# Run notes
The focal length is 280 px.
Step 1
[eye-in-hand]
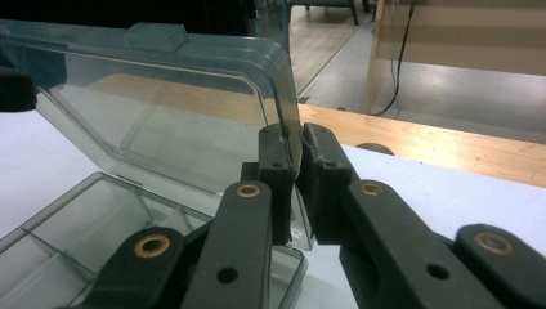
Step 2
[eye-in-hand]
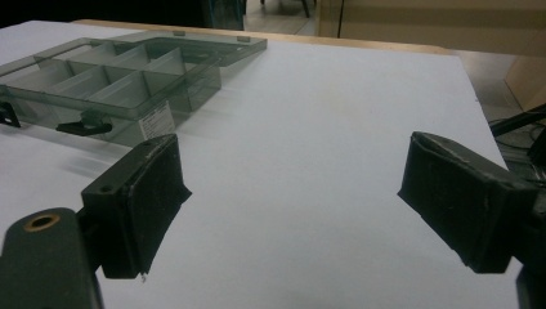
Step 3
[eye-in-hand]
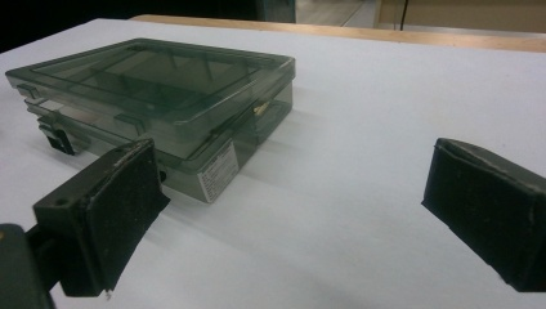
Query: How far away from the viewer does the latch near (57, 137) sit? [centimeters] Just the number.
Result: 22.6
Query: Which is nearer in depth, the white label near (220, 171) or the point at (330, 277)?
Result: point at (330, 277)
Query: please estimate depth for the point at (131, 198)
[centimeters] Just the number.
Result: 7.7
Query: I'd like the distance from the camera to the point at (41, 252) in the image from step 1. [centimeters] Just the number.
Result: 20.7
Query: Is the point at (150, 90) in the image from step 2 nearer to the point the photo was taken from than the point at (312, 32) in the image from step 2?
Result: Yes
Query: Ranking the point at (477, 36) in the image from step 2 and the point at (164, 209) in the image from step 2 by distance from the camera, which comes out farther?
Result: point at (477, 36) in the image from step 2
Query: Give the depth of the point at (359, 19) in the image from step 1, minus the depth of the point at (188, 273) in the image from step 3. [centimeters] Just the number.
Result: 287.7
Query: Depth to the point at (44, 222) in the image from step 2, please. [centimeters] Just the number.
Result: 6.4
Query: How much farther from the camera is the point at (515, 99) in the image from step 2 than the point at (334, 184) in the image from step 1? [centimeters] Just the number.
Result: 156.9
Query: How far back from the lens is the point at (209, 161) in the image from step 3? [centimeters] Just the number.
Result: 16.9
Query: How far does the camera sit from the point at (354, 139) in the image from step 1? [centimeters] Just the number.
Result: 34.9
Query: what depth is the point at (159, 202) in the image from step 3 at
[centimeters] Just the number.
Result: 9.3
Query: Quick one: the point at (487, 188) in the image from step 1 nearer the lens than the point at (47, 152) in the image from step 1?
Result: Yes
